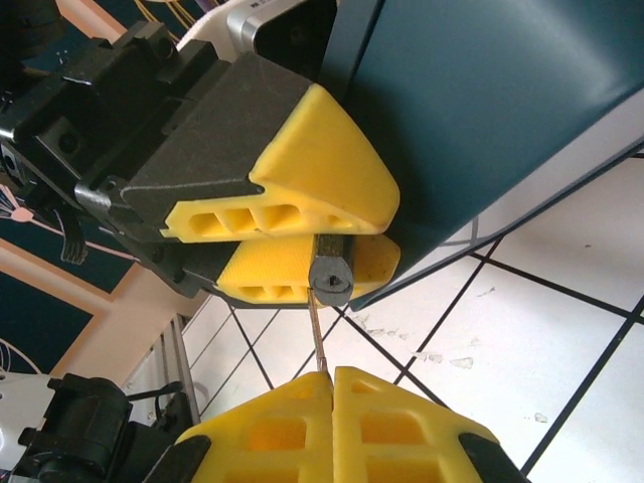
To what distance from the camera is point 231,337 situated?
1.652ft

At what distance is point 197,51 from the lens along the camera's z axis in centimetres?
13.1

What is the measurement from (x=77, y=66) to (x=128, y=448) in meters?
0.379

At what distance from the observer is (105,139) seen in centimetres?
11.6

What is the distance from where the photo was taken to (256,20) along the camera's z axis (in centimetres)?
14.8

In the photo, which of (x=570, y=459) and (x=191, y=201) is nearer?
(x=191, y=201)

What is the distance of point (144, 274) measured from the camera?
660mm

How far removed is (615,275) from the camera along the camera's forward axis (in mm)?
218

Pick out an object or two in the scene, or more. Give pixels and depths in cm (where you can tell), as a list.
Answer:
- box (483, 101): 8.1 cm
- padlock (330, 274): 11.3 cm
- tiled tabletop (565, 332): 22.1 cm
- key (316, 337)

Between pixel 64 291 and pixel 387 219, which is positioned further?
pixel 64 291

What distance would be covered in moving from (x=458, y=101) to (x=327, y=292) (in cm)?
6.4

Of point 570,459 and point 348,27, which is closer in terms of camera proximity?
point 348,27

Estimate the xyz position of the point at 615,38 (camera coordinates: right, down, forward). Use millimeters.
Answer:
(45, -32, 60)

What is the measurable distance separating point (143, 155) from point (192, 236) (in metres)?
0.029

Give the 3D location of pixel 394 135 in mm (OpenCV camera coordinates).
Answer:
(20, -30, 109)

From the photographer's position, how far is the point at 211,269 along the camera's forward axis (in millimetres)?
145

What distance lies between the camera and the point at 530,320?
0.239 metres

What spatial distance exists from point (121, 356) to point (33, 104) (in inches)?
26.68
